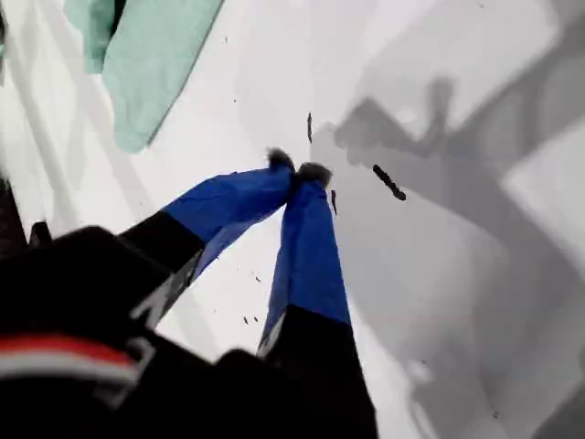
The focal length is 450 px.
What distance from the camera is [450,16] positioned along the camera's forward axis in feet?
0.48

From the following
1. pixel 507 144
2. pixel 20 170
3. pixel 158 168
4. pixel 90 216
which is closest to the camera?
pixel 507 144

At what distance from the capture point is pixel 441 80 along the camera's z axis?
153mm

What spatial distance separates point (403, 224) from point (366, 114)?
0.150 feet

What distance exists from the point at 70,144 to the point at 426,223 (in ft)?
1.15

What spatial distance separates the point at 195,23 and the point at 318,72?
9.0 centimetres

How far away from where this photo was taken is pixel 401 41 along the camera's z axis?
0.526 ft

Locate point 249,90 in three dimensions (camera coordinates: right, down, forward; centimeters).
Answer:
(-2.0, -6.4, 22.2)

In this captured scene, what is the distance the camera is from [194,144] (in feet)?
0.88

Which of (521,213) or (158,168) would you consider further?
(158,168)

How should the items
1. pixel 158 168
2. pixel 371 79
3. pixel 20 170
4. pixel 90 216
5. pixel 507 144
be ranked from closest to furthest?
pixel 507 144 < pixel 371 79 < pixel 158 168 < pixel 90 216 < pixel 20 170

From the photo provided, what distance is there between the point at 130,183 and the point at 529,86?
28.1 cm

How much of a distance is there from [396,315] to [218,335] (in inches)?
5.74

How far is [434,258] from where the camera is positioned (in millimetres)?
170

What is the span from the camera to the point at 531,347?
152 millimetres

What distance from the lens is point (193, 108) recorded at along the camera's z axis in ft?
0.85

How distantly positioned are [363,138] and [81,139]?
29.2 centimetres

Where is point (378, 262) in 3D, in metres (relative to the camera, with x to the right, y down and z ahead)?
(0.038, 0.018, 0.189)

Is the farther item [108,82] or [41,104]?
[41,104]

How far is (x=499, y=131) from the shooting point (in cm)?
14.3

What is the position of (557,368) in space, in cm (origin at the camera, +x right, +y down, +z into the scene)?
(8.7, 4.8, 14.7)

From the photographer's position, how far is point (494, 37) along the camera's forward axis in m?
0.14

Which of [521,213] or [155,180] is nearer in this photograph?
[521,213]
